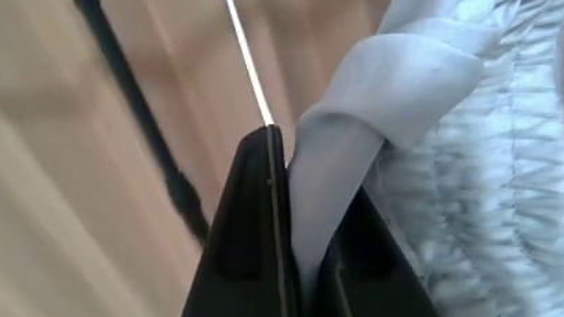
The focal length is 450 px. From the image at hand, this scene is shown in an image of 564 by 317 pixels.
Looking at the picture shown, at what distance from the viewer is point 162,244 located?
0.94 meters

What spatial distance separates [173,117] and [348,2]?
0.35 meters

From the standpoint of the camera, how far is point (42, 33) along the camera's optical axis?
63.4 centimetres

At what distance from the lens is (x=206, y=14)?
2.211ft

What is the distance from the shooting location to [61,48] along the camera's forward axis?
652 millimetres

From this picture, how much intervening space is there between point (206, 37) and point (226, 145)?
21.6cm

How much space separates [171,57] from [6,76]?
0.816 feet

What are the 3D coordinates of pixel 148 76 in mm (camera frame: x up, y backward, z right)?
(132, -710, -216)

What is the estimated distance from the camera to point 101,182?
31.78 inches

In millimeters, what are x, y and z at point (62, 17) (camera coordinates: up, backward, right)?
(201, -615, -311)

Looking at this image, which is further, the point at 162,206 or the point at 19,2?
the point at 162,206

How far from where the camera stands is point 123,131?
0.76 meters

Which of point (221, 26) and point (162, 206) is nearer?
point (221, 26)

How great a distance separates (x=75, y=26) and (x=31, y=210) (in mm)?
375

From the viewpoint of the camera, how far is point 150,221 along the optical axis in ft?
2.95

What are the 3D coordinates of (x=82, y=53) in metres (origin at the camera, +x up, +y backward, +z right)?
(0.161, -0.664, -0.305)

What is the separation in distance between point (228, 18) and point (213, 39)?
0.133 ft

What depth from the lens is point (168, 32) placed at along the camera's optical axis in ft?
2.24

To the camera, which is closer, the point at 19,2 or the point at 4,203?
the point at 19,2

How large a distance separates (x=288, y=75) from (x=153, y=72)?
223 millimetres

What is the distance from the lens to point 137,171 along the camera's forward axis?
2.635 feet
